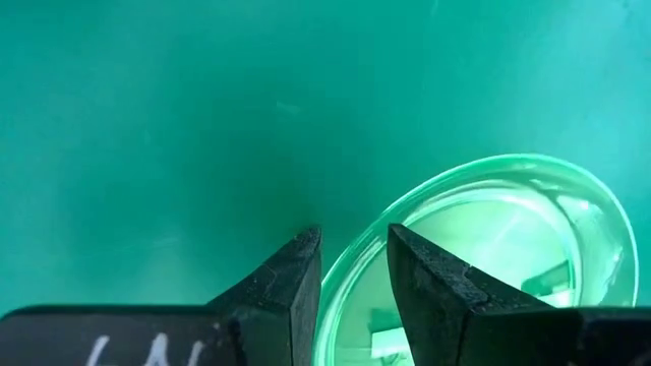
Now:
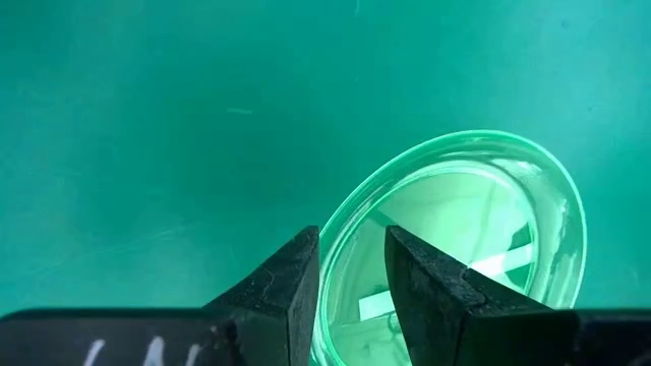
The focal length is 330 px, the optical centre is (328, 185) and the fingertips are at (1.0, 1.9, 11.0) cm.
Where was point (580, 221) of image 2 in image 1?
[633, 272]
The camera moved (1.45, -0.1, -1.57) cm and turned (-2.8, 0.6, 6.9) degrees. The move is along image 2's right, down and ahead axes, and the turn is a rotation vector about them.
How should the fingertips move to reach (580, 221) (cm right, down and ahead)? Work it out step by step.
In image 1: (633, 272)
Lens distortion: small
Without the rotation = (633, 272) rotated by (2.8, -0.6, -6.9) degrees = (631, 218)
Parallax in x = 631 − 580 = 51 px
Pixels from centre = 631 − 328 = 303 px
Depth = (focal length × move right − pixels from centre × move ahead) ÷ parallax = (330 × 1.45 − 303 × (-1.57)) ÷ 51 = (478.5 − (-475.71)) ÷ 51 = 954.21 ÷ 51 = 18.7 cm
Right of the camera ≈ 14.5 cm
Down from the camera ≈ 2.0 cm
Offset = (right, down, depth) − fingertips = (14.5, 2.0, 18.7) − (1.0, 1.9, 11.0) = (13.5, 0.1, 7.7) cm
Would the fingertips close on that exact spot? no
